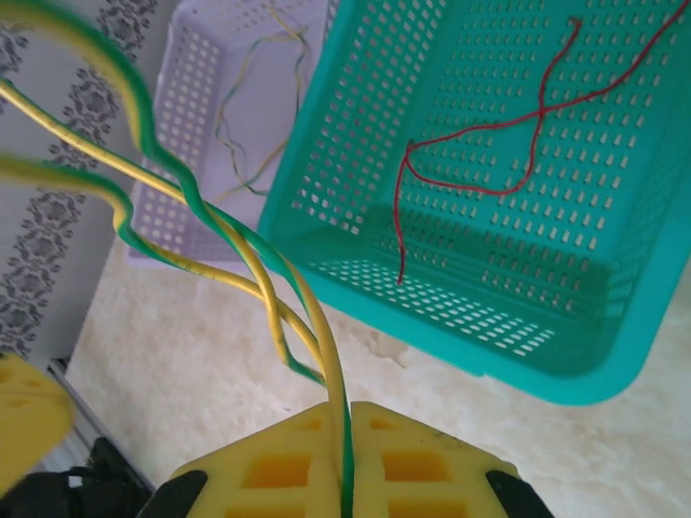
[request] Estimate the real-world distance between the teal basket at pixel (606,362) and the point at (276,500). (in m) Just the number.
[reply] 0.185
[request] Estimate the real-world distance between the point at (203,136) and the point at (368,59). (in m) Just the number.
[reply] 0.295
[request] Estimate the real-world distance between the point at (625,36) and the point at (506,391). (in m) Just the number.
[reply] 0.273
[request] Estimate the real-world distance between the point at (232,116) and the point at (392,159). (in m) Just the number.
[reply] 0.267
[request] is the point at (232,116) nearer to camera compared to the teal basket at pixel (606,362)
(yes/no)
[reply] no
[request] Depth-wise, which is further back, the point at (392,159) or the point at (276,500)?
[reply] point at (392,159)
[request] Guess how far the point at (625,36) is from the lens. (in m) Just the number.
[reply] 0.306
